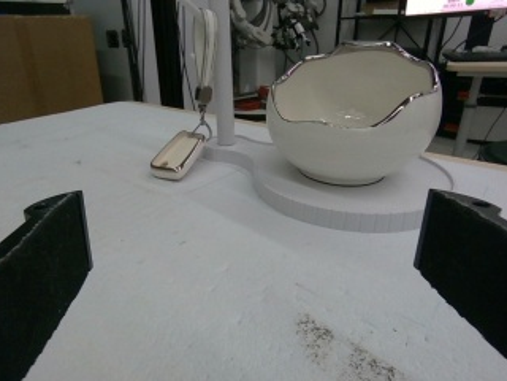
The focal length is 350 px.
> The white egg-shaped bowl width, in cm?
It measures about 12.3 cm.
